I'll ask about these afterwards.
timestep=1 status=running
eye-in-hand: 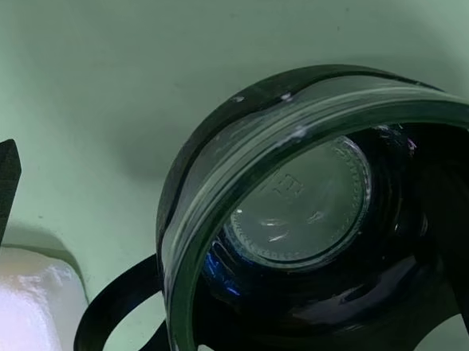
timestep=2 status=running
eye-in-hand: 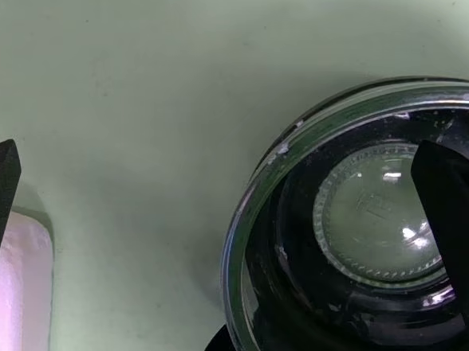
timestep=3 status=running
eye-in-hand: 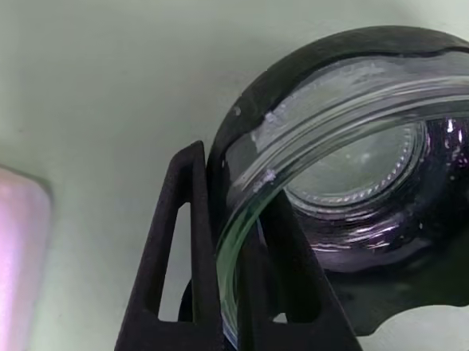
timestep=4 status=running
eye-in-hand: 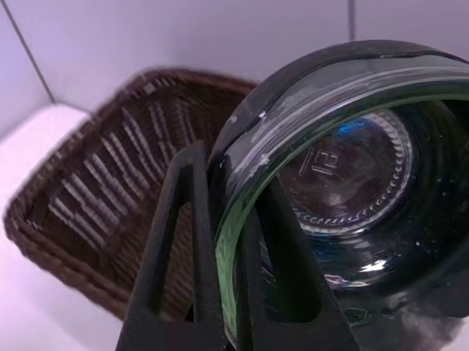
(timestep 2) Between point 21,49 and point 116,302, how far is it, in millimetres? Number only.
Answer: 86
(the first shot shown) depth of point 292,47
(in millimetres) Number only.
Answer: 141
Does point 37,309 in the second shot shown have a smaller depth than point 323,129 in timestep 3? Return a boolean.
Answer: False
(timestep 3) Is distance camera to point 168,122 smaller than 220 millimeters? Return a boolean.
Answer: True
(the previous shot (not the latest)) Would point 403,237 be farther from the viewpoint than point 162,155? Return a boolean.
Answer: False
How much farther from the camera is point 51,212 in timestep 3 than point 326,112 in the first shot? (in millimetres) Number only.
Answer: 72
